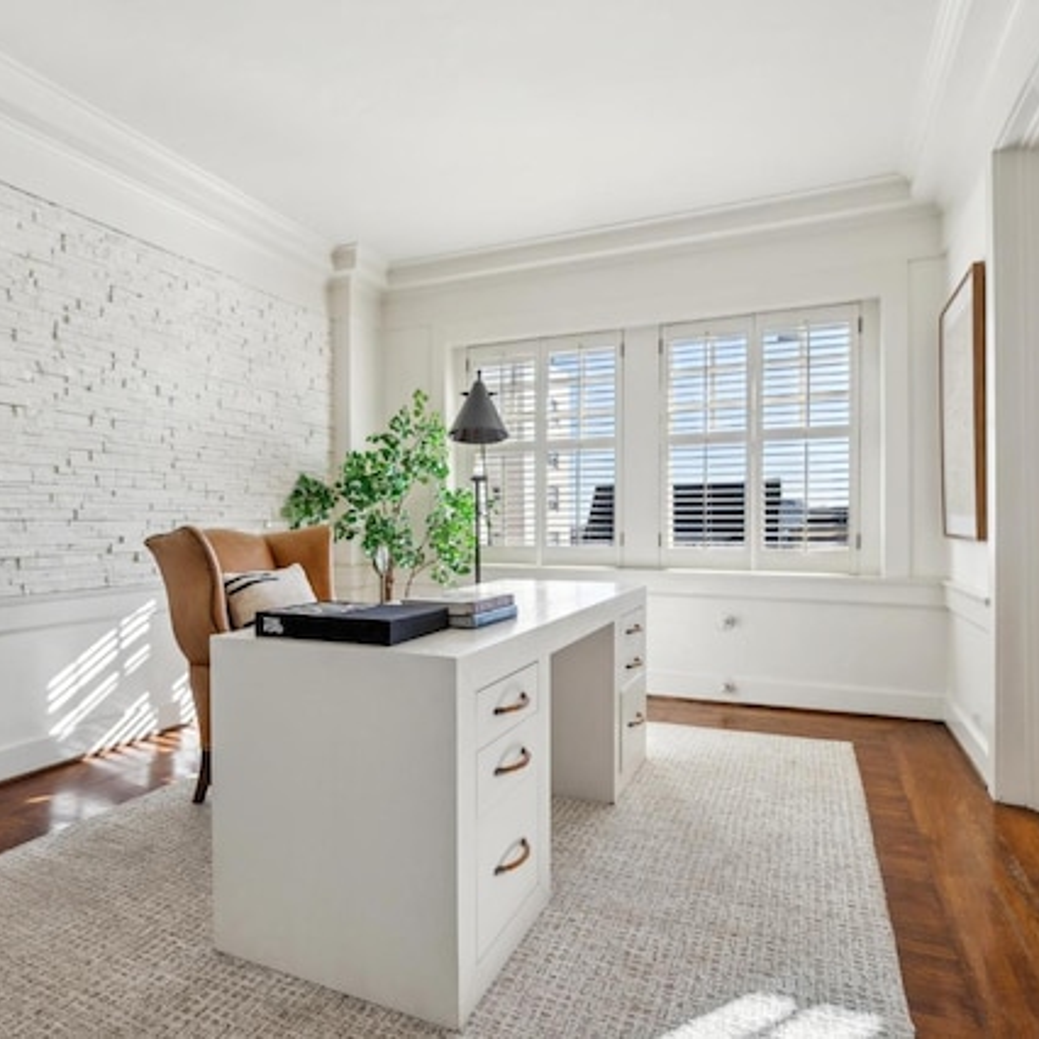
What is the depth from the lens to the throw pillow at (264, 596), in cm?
262.3
